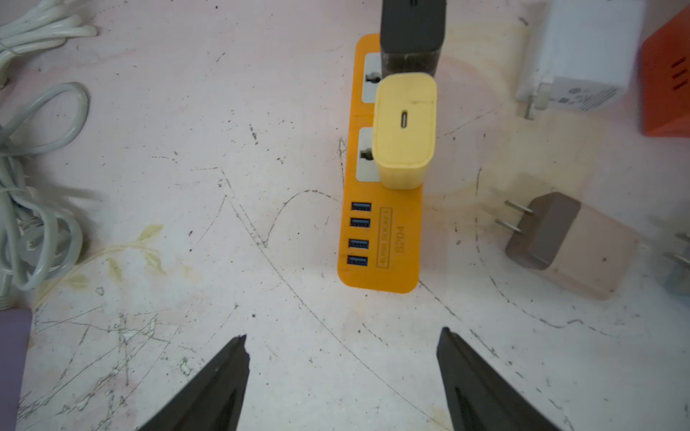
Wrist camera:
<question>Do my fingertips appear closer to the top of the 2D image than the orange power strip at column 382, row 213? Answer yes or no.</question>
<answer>No</answer>
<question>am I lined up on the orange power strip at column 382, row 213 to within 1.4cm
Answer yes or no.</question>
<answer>No</answer>
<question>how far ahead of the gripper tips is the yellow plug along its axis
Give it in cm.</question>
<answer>5</answer>
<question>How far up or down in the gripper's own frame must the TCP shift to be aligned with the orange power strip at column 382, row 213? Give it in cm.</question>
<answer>2 up</answer>
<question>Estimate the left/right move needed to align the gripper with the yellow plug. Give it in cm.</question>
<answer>3 right</answer>
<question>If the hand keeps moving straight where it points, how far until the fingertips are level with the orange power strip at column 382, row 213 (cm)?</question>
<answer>7</answer>
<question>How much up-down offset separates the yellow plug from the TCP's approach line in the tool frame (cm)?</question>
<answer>6 up</answer>
